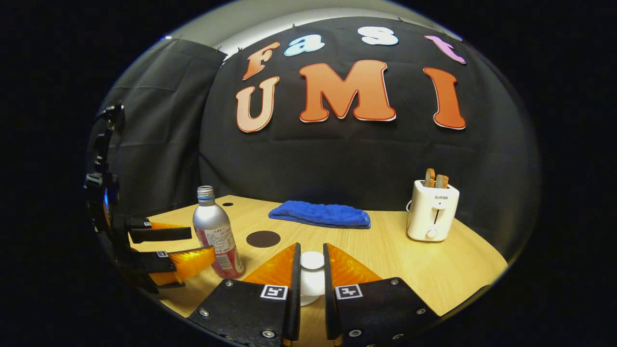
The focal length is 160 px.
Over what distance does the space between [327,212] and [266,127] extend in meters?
0.495

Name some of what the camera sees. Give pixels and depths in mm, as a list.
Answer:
- bottle (214, 236): 181 mm
- dark round coaster (263, 238): 381 mm

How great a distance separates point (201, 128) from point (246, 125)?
475 millimetres

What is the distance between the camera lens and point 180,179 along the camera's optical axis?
2.205ft

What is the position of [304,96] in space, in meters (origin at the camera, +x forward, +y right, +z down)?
(0.556, -0.024, -0.378)

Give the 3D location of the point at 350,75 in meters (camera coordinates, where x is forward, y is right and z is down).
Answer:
(0.449, 0.154, -0.437)

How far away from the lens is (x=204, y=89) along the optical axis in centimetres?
74.2

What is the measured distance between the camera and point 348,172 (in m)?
0.562

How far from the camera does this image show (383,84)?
40.7 cm

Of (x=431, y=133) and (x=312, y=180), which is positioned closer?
(x=431, y=133)

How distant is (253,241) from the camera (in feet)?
1.188

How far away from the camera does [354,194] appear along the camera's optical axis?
0.575m

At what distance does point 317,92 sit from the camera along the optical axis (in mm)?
526

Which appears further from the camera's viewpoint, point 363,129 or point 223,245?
point 363,129

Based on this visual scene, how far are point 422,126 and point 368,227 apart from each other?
428 mm

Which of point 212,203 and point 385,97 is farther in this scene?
point 385,97

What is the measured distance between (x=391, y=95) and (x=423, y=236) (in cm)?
51.1

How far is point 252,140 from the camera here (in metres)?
0.701
